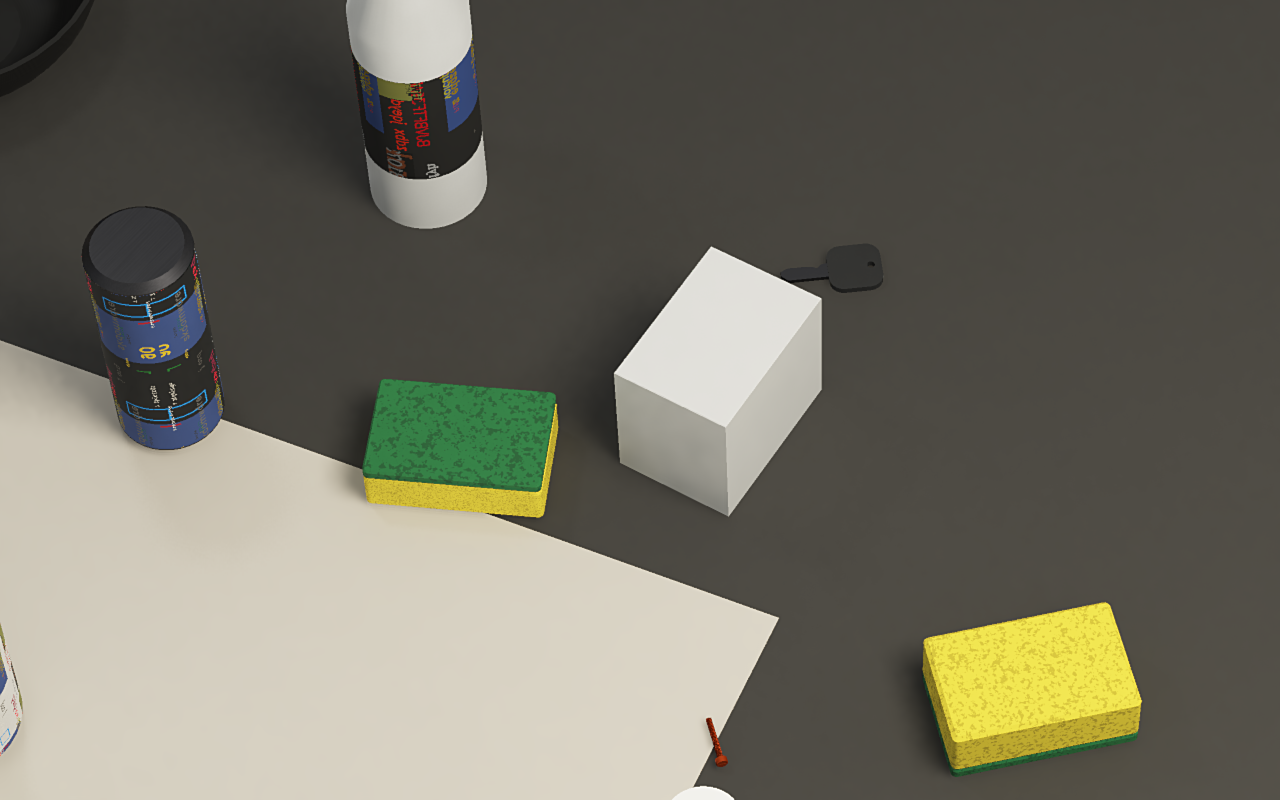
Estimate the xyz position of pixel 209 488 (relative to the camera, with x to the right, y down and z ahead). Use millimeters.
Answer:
(-210, 43, 2106)

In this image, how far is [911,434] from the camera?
211.1 centimetres

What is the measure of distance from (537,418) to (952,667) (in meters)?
0.245

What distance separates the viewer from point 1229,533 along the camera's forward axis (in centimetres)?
207.0

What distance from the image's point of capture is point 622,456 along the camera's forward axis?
2.100m

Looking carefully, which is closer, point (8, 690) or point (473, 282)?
point (8, 690)

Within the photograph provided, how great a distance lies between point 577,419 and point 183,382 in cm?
19.6

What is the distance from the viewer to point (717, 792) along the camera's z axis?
1637 millimetres

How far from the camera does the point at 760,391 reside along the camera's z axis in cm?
204.7

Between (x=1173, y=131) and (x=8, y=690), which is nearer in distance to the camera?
(x=8, y=690)

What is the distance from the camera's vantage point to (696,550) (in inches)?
81.71

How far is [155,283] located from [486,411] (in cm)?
18.1

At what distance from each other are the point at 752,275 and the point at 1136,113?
26.5cm

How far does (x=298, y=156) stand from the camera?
2.227 metres

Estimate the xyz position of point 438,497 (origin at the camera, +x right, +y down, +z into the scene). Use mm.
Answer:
(-97, 47, 2084)

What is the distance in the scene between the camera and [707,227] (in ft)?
7.186
